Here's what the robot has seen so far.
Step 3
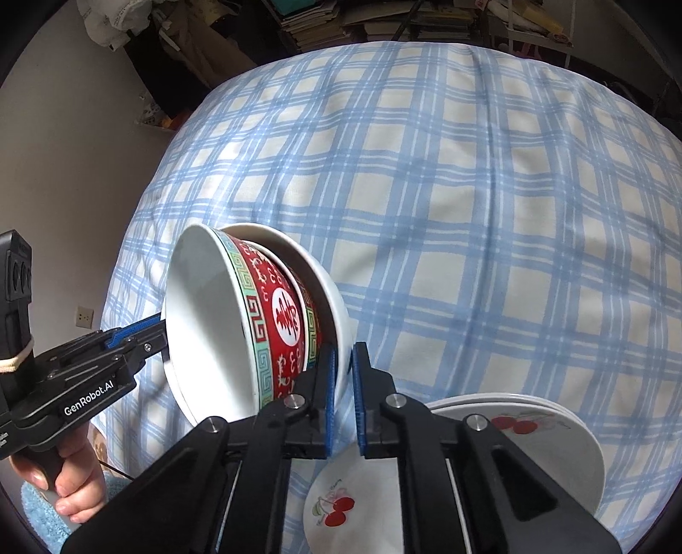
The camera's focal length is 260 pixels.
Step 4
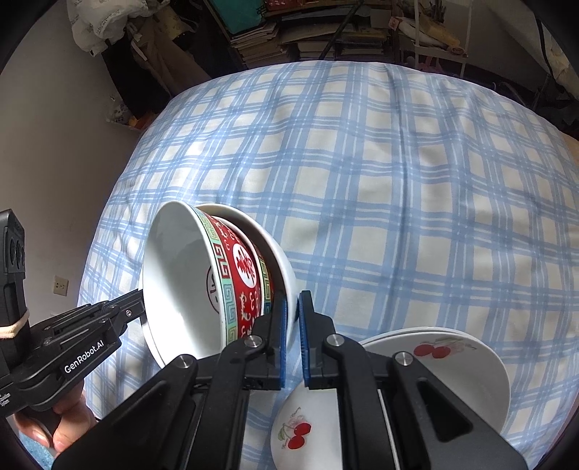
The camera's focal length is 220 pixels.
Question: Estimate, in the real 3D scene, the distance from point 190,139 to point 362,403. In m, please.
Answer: 0.349 m

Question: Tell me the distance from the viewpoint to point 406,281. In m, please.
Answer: 0.151 m

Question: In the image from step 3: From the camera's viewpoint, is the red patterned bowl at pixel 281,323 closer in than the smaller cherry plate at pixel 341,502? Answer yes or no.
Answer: yes

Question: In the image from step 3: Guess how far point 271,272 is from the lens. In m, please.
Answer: 0.111 m

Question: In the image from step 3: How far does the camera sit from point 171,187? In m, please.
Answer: 0.279 m

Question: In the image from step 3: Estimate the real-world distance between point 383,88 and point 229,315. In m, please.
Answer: 0.233 m

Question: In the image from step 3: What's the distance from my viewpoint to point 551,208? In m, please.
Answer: 0.123 m

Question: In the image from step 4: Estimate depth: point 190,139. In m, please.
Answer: 0.285 m

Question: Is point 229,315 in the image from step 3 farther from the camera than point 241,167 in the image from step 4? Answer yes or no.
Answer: no

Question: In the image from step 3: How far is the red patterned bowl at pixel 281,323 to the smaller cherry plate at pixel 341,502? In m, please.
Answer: 0.129 m

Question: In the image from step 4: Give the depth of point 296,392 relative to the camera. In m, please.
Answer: 0.125 m

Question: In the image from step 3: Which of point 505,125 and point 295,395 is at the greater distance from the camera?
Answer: point 505,125

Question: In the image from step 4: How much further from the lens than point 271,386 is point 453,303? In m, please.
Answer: 0.070 m

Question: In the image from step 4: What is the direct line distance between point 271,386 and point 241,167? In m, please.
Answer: 0.213 m

